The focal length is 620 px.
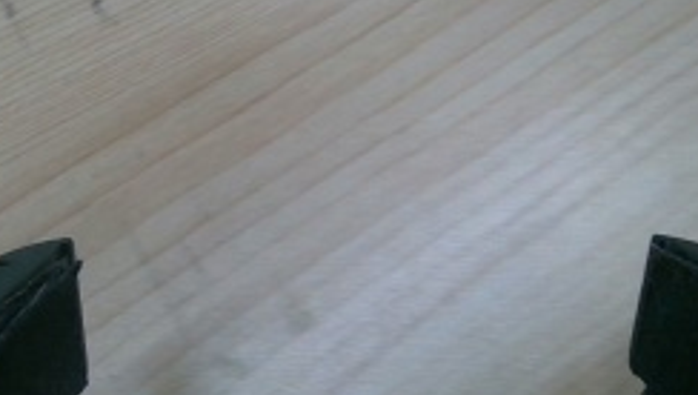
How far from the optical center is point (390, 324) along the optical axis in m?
0.127

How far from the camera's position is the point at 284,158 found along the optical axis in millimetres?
144

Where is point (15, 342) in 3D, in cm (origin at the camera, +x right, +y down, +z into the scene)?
(-4.0, 1.8, 7.1)

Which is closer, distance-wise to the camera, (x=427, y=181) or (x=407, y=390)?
(x=407, y=390)

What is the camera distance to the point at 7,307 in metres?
0.071

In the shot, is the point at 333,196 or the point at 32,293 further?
the point at 333,196

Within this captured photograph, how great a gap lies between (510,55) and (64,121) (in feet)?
0.363

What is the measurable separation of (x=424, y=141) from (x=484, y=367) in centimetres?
5.2

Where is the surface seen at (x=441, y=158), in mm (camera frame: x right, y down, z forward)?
(21, -9, 144)

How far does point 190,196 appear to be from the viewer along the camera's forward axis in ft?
0.458

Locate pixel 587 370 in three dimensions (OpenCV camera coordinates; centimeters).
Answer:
(4.6, 3.4, 12.3)

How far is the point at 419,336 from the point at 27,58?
121mm

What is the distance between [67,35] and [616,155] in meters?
0.139

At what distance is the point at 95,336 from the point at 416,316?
0.219 feet

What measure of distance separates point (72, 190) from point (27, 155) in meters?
0.016

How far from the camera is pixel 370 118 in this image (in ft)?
0.488

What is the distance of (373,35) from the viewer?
16.0 cm

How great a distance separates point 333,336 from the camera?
0.125 metres

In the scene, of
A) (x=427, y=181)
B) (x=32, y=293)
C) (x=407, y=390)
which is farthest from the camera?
(x=427, y=181)

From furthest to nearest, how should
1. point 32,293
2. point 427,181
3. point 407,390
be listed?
point 427,181 → point 407,390 → point 32,293

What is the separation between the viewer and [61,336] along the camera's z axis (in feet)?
0.272

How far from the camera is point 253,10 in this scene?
0.164 m
